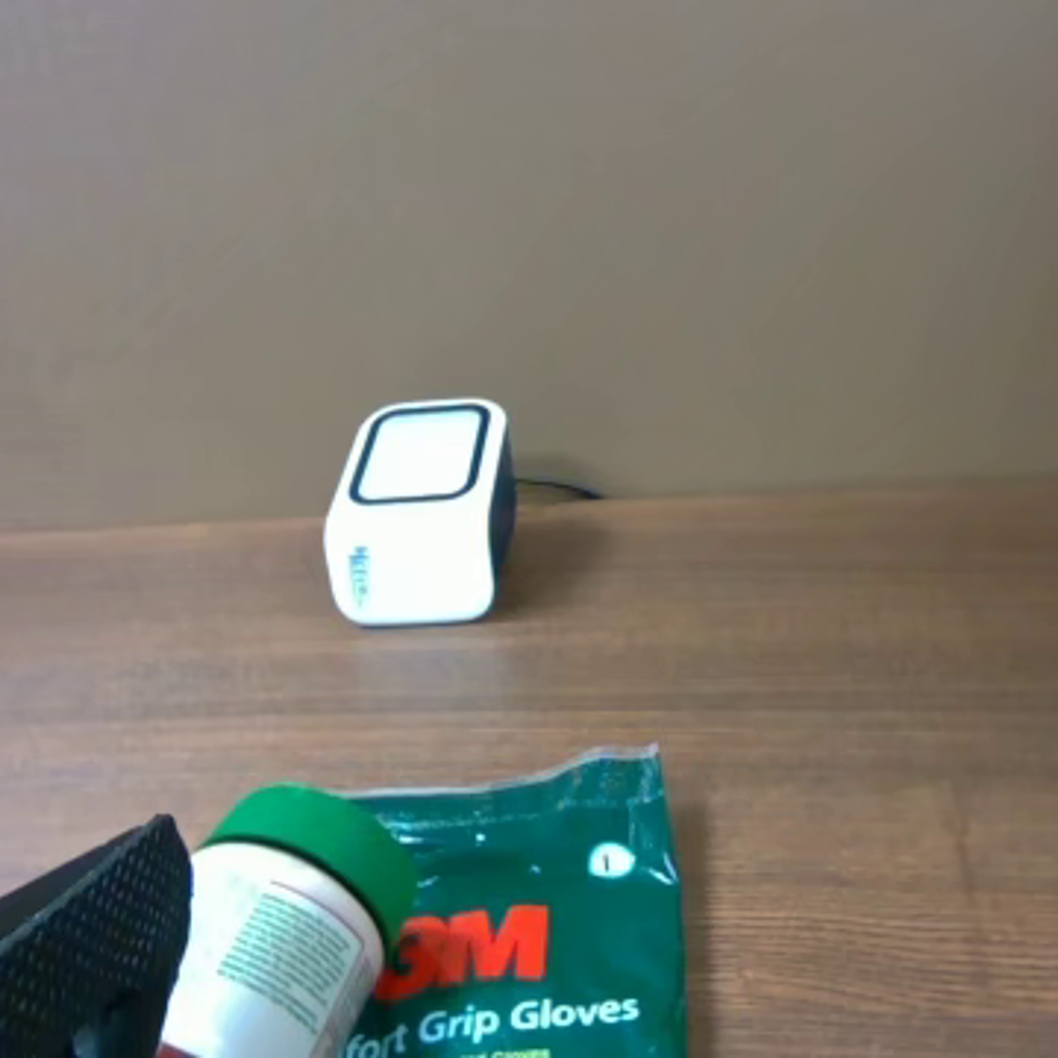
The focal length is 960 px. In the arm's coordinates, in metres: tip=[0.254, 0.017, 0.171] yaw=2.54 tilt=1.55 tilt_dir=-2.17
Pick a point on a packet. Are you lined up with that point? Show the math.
Packet: at (536, 965)
Where the gripper would land if it went straight down: below the image
Error right in the image ≈ -0.050 m
Error up in the image ≈ 0.133 m
Image right, in the arm's axes = (cos(yaw), sin(yaw)) = (cos(2.54), sin(2.54)) = (-0.824, 0.566)
Image up, in the arm's axes = (-sin(yaw), cos(yaw)) = (-0.566, -0.824)
Move = error right × image right + error up × image up = -0.050 × (-0.824, 0.566) + 0.133 × (-0.566, -0.824) = (-0.034, -0.138) m
Goal = tip + move = (0.254, 0.017) + (-0.034, -0.138) = (0.220, -0.121) m
Length of the move = √((-0.034)² + (-0.138)²) = 0.142 m
Lined up (within 0.02 m)? 0.142 ≥ 0.02, so no
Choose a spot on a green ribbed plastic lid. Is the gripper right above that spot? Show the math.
Green ribbed plastic lid: at (301, 821)
Where the gripper would land if it went straight down: below the image
Error right in the image ≈ -0.115 m
Error up in the image ≈ 0.144 m
Image right, in the arm's axes = (cos(yaw), sin(yaw)) = (cos(2.54), sin(2.54)) = (-0.824, 0.566)
Image up, in the arm's axes = (-sin(yaw), cos(yaw)) = (-0.566, -0.824)
Move = error right × image right + error up × image up = -0.115 × (-0.824, 0.566) + 0.144 × (-0.566, -0.824) = (0.013, -0.184) m
Goal = tip + move = (0.254, 0.017) + (0.013, -0.184) = (0.267, -0.167) m
Length of the move = √(0.013² + (-0.184)²) = 0.184 m
Lined up (within 0.02 m)? 0.184 ≥ 0.02, so no
